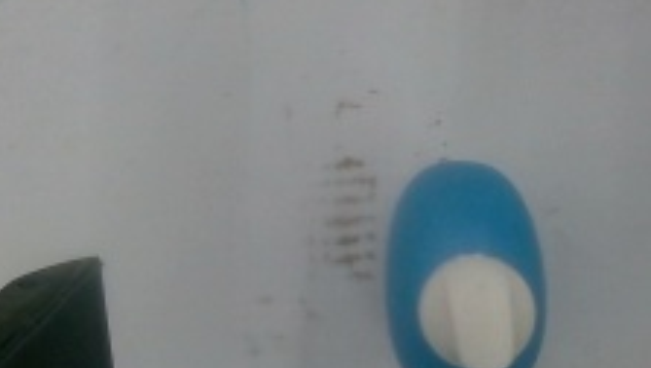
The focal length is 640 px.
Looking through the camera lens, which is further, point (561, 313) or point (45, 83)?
point (45, 83)

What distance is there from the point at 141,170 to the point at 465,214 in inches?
9.71

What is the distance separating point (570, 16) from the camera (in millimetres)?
371

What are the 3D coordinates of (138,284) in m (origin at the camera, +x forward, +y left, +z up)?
(0.384, 0.115, -0.062)

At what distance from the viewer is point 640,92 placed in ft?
1.194

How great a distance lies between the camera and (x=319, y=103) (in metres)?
0.382

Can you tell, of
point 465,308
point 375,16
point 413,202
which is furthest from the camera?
point 375,16

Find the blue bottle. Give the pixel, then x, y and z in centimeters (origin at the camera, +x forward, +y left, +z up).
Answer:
[465,284], at (18.1, -4.0, -2.9)

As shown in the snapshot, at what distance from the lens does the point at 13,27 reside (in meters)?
0.406

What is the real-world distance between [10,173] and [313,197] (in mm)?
193

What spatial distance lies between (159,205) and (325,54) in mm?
136

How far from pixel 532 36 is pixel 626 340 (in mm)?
181

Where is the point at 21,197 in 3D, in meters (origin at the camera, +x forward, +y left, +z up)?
(0.396, 0.191, -0.009)

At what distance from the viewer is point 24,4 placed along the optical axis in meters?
0.406

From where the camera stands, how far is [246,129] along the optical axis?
0.385 metres

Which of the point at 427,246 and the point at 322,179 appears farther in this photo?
the point at 322,179

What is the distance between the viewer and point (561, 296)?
358 mm

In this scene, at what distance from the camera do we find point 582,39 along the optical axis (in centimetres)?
36.9
